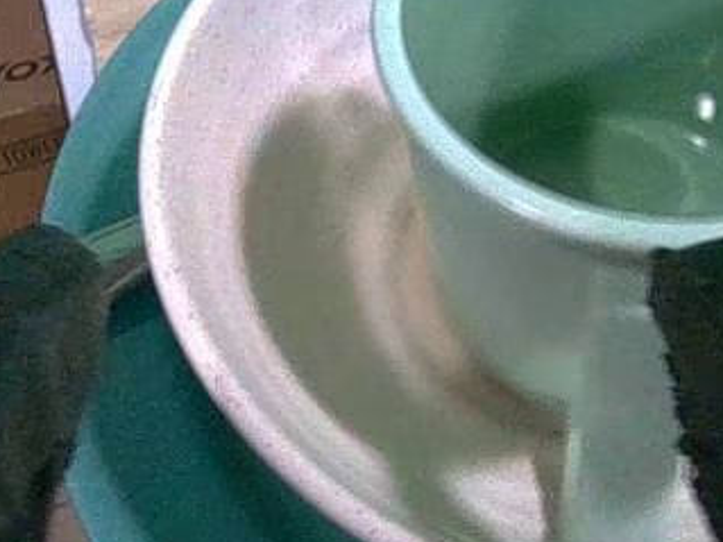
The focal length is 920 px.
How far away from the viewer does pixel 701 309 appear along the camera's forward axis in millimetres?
93

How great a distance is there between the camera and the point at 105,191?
19.8cm

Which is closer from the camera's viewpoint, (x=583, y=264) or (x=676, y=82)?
(x=583, y=264)

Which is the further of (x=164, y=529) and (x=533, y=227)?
(x=164, y=529)

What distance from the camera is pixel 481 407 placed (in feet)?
0.586

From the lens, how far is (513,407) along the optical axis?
17.9 centimetres

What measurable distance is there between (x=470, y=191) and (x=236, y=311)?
0.058 metres

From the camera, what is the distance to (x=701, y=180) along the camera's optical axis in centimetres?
19.3

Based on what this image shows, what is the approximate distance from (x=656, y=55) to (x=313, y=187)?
0.075 m

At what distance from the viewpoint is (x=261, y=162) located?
0.601ft

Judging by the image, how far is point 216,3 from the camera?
0.170 metres

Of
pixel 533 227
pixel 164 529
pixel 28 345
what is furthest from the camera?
pixel 164 529

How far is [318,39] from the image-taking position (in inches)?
7.57

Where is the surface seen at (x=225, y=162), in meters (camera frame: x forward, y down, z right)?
(0.175, -0.021, -0.026)

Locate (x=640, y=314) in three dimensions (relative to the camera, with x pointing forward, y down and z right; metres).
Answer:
(0.125, 0.006, 0.037)

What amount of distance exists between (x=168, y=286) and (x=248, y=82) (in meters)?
0.054

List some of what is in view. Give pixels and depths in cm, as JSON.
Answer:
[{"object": "white bowl", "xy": [275, 327], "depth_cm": 17.0}, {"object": "pale green cup", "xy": [681, 75], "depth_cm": 18.8}]

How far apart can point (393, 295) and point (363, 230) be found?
16 mm
